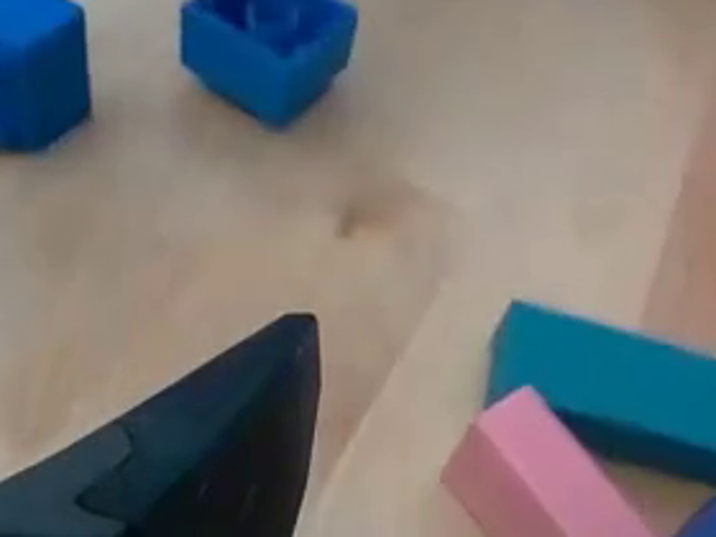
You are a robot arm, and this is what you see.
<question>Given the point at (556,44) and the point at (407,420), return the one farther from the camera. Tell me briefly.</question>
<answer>The farther one is the point at (556,44).</answer>
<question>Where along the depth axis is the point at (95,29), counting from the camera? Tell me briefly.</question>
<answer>The point at (95,29) sits about 0.222 m away.</answer>
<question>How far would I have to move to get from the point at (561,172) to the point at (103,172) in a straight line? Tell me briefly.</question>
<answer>approx 0.118 m</answer>
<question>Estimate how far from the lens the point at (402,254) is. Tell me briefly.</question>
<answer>Estimated at 0.197 m.</answer>
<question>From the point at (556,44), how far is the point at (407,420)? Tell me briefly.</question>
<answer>They're about 0.147 m apart.</answer>
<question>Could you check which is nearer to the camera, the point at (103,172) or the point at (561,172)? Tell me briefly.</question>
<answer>That would be the point at (103,172).</answer>
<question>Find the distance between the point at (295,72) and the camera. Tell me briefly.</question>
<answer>0.198 m.</answer>
